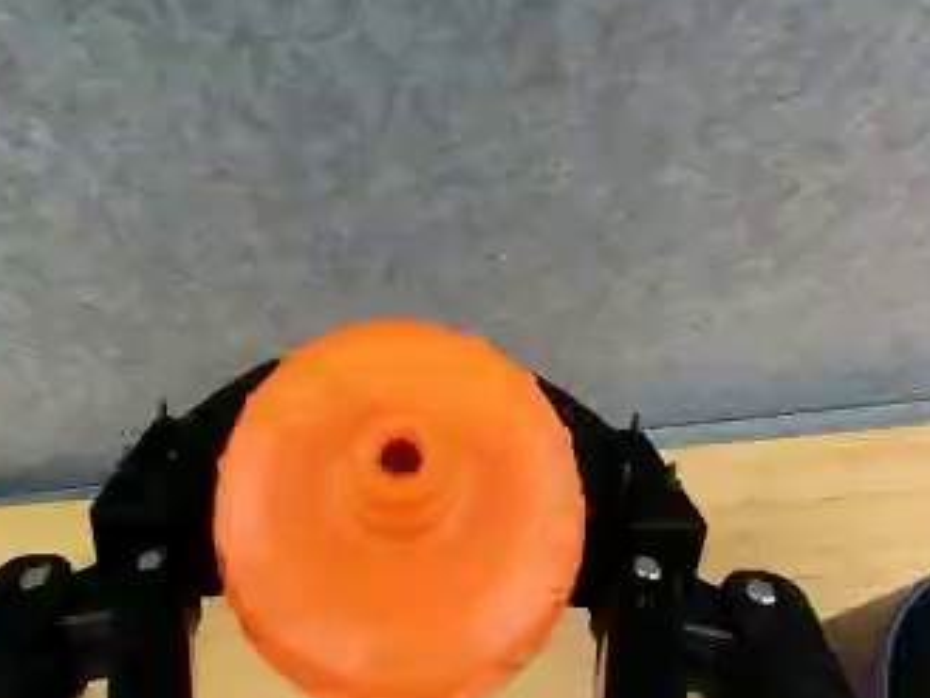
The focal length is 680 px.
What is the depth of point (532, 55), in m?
0.179
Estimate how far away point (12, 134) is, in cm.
18.6
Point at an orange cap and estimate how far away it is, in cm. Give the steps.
Pixel: (399, 507)
Endpoints: (216, 518), (583, 518)
Span in the image = 583 - 216 = 367 px
True span ≈ 6.5 cm
Distance from the camera = focal length × true span / span in the image = 680 × 6.5 / 367 = 12.0 cm
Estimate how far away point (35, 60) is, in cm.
16.7
